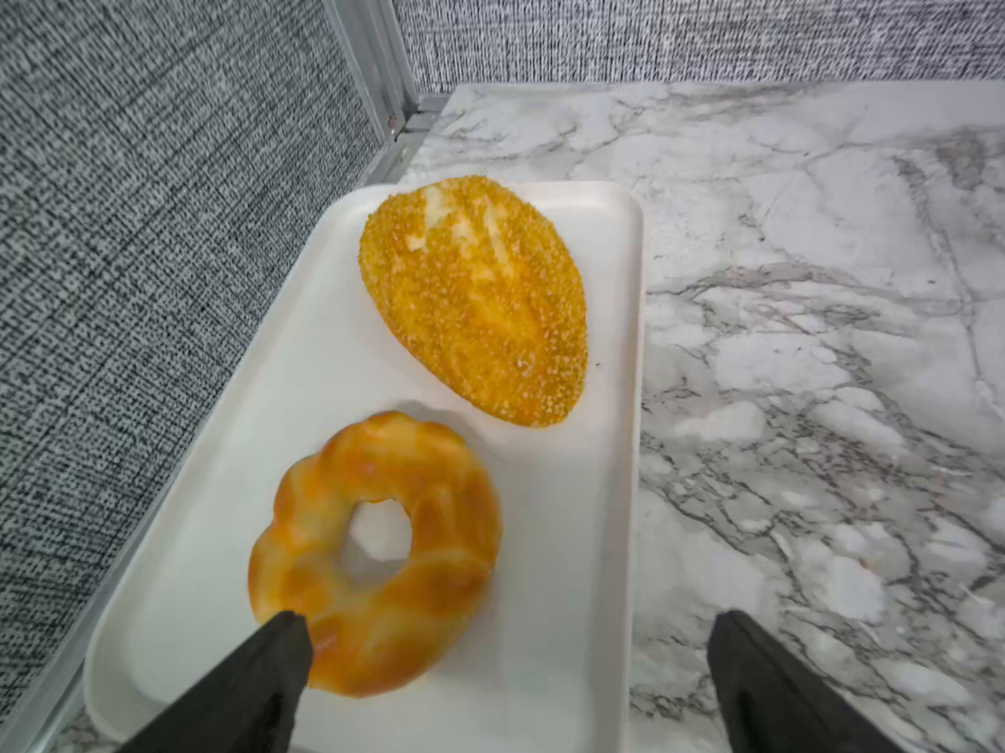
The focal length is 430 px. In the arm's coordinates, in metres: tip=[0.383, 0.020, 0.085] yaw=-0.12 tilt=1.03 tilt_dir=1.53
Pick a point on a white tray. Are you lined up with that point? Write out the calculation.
White tray: at (522, 695)
Going straight down, the gripper lands at: (528, 647)
Gap right in the image ≈ -0.002 m
Gap up in the image ≈ -0.014 m
Image right, in the arm's axes = (cos(yaw), sin(yaw)) = (cos(-0.12), sin(-0.12)) = (0.993, -0.120)
Image up, in the arm's axes = (-sin(yaw), cos(yaw)) = (0.120, 0.993)
Move = gap right × image right + gap up × image up = -0.002 × (0.993, -0.120) + (-0.014) × (0.120, 0.993) = (-0.004, -0.014) m
Target = tip + move = (0.383, 0.020) + (-0.004, -0.014) = (0.379, 0.006) m
Distance to move = √((-0.004)² + (-0.014)²) = 0.015 m
Lined up (within 0.02 m)? 0.015 < 0.02, so yes
